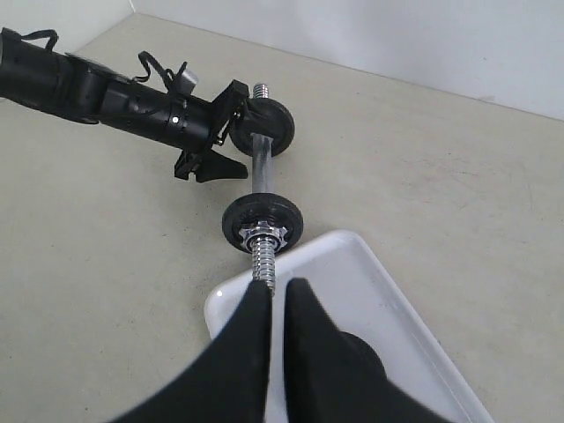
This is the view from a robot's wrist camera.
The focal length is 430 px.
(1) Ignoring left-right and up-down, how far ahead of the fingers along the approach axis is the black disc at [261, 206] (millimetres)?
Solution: Looks like 322 mm.
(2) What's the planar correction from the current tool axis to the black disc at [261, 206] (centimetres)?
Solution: It's 1.6 cm to the left and 10.1 cm down.
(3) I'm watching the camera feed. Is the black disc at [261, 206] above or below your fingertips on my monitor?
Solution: The black disc at [261, 206] appears above the fingertips in the photo.
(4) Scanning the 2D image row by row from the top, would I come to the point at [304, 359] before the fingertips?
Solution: No.
